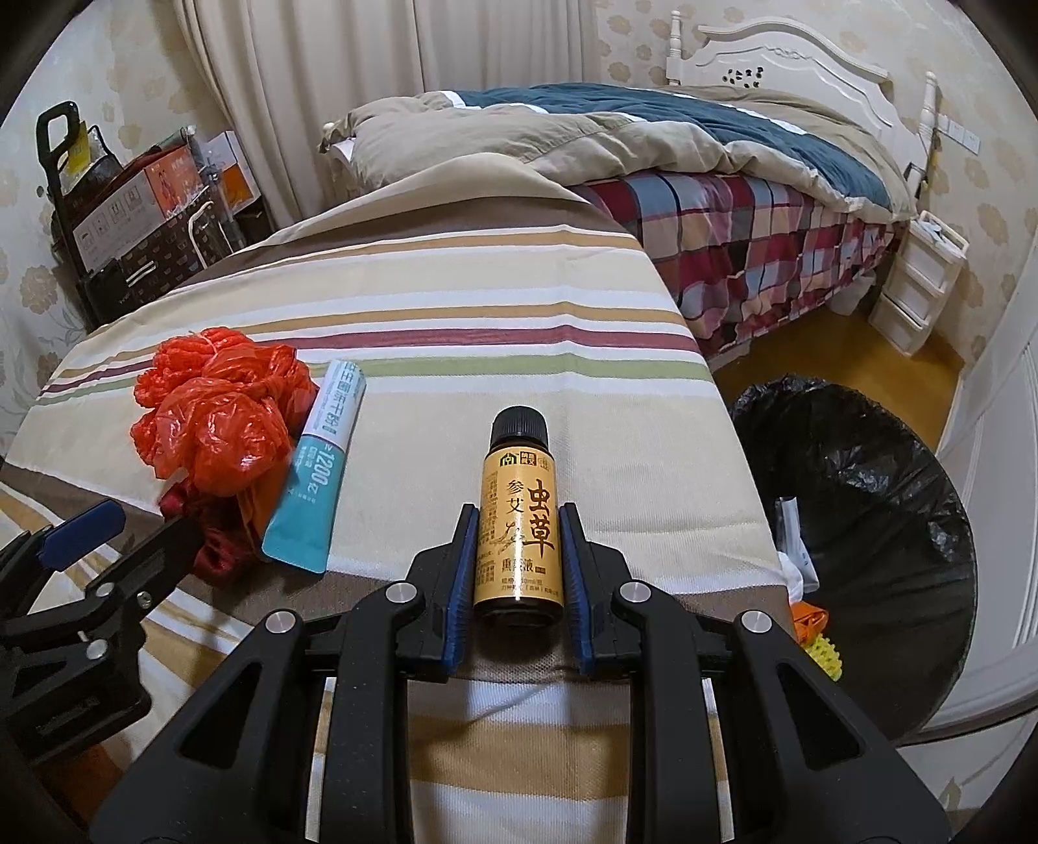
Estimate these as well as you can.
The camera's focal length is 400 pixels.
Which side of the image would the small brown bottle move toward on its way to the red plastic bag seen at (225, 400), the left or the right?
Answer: Left
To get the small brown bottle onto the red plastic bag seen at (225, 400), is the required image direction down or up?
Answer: Up
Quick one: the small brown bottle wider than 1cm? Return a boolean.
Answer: True
